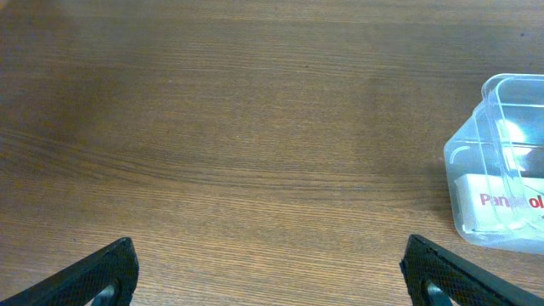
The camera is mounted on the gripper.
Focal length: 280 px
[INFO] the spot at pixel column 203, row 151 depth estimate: 0.33 metres.
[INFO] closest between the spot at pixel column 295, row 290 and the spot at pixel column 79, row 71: The spot at pixel column 295, row 290.
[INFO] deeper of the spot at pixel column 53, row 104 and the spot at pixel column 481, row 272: The spot at pixel column 53, row 104.
